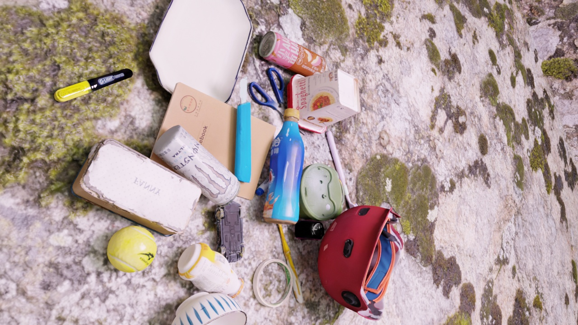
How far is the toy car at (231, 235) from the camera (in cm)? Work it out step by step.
Edge pixels: (228, 203), (232, 262)
Actual span across the view ≈ 10.1 cm
Apparent span = √((232 - 228)² + (262 - 203)²) = 59 px
Focal length ≈ 410 px
Depth = focal length × actual span / apparent span = 410 × 10.1 / 59 = 70.2 cm
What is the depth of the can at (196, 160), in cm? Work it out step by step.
Edge pixels: (162, 134), (235, 198)
Actual span across the view ≈ 15.5 cm
Apparent span = √((235 - 162)² + (198 - 134)²) = 97 px
Depth = focal length × actual span / apparent span = 410 × 15.5 / 97 = 65.5 cm
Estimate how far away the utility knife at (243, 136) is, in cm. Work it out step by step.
Edge pixels: (243, 78), (242, 182)
Actual span across the view ≈ 18.3 cm
Apparent span = √((243 - 242)² + (182 - 78)²) = 104 px
Depth = focal length × actual span / apparent span = 410 × 18.3 / 104 = 72.1 cm
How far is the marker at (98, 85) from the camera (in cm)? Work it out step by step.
Edge pixels: (54, 97), (132, 72)
Actual span across the view ≈ 12.3 cm
Apparent span = √((132 - 54)² + (97 - 72)²) = 82 px
Depth = focal length × actual span / apparent span = 410 × 12.3 / 82 = 61.5 cm
